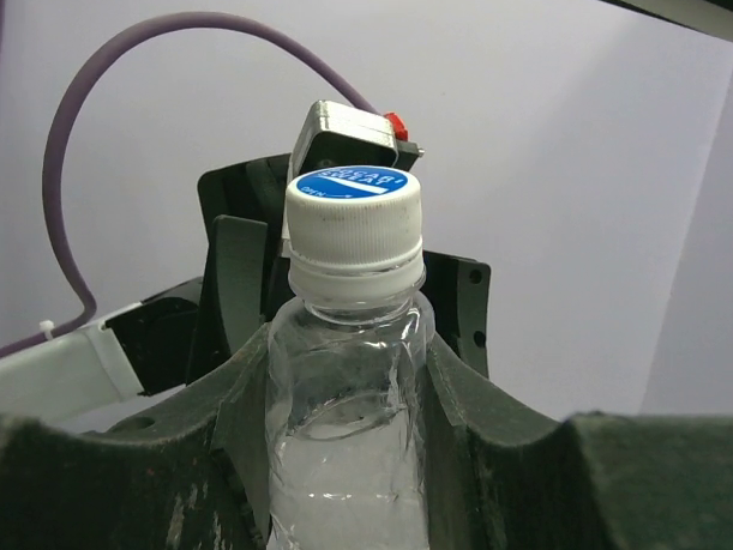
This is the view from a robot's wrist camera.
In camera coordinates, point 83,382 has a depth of 32.1 centimetres.
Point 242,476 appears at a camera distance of 9.5 centimetres.
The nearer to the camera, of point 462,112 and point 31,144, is point 31,144.
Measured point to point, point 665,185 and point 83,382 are 85.3 centimetres apart.
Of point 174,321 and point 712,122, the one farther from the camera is point 712,122.
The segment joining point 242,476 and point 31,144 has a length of 58.6 centimetres.
